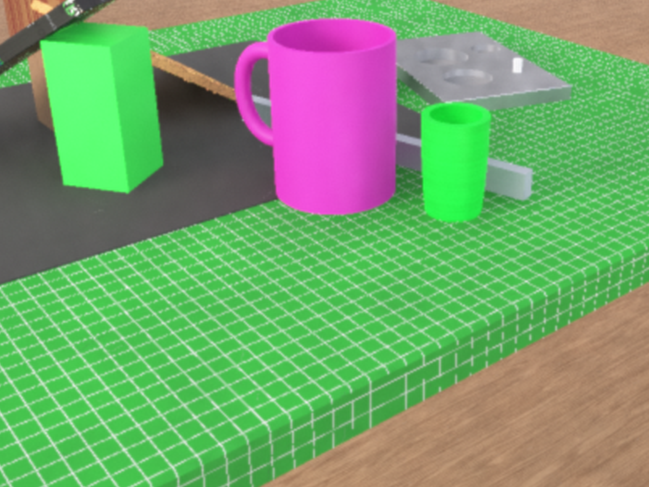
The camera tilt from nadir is 61 degrees.
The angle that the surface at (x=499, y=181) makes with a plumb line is 0 degrees.
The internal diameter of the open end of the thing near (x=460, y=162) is 3 centimetres.
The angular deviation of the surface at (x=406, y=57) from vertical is 89 degrees.
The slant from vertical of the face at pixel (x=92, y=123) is 0 degrees.
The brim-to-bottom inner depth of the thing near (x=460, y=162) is 6 centimetres.
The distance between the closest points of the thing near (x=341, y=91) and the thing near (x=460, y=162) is 2 centimetres.
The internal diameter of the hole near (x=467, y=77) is 4 centimetres.
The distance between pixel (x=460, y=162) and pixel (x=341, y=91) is 8 centimetres.
